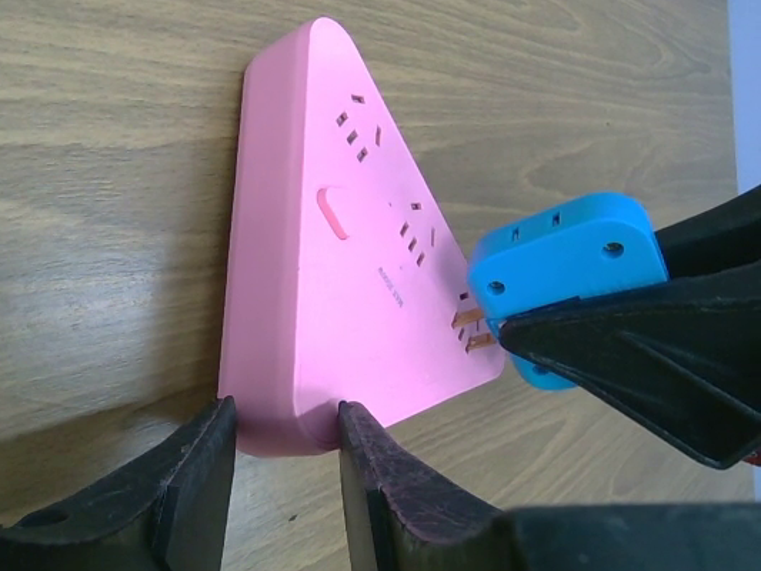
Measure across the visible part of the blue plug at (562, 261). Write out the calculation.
Physical size ~ 2.8 cm
Edge pixels: (546, 210), (574, 297)
Size in the image = sqrt((574 - 546)**2 + (297 - 210)**2) = 91 px
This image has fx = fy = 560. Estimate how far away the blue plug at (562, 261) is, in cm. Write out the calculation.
Distance from the camera = focal length * physical size / size in the image = 560 * 2.8 / 91 = 17.2 cm
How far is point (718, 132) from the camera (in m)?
0.544
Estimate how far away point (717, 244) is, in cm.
16.7
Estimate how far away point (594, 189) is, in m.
0.363
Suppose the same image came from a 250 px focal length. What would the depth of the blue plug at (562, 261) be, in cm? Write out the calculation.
Distance from the camera = focal length * physical size / size in the image = 250 * 2.8 / 91 = 7.7 cm
